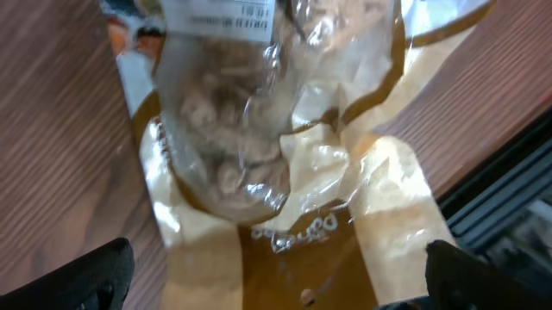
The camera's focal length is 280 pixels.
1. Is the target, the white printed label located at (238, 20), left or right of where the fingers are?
left
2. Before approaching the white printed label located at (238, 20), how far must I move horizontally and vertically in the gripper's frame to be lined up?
1.2 centimeters to the left, 7.2 centimeters up
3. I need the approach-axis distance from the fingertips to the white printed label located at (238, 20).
3.0 centimeters
